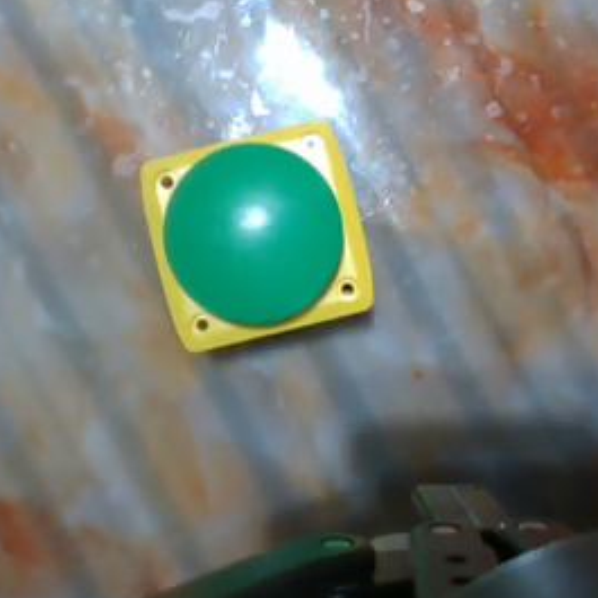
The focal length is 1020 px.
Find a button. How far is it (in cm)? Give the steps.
Pixel: (253, 215)
Edges: (163, 234), (341, 234)
Size in the image = 341 - 163 = 178 px
Physical size ≈ 5.9 cm
Depth = focal length * physical size / size in the image = 1020 * 5.9 / 178 = 33.8 cm
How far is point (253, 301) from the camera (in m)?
0.34
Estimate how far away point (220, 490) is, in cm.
42.9
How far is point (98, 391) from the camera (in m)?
0.43
